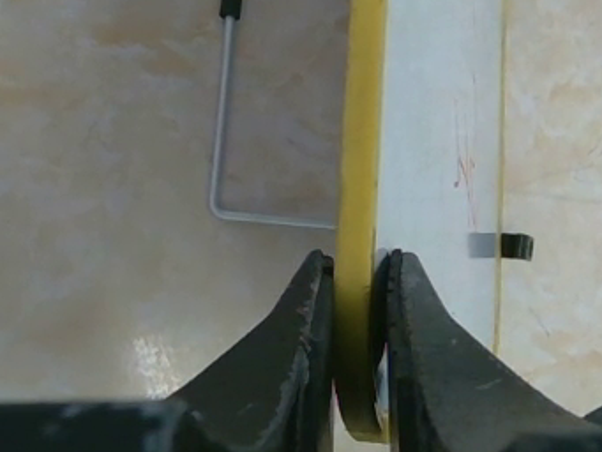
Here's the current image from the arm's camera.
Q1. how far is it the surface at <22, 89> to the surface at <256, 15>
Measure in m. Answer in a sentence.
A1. The surface at <22, 89> and the surface at <256, 15> sit about 0.119m from each other.

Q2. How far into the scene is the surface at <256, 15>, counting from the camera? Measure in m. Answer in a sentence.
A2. Looking through the camera, the surface at <256, 15> is about 0.389m away.

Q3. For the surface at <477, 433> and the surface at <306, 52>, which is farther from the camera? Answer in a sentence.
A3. Looking at the surface at <477, 433> and the surface at <306, 52>, the one further back is the surface at <306, 52>.

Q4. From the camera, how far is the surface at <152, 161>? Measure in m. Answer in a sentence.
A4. Along the camera's viewing axis, the surface at <152, 161> is 0.366m out.

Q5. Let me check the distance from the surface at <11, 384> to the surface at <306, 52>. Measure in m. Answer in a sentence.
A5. The actual distance between the surface at <11, 384> and the surface at <306, 52> is close to 0.209m.

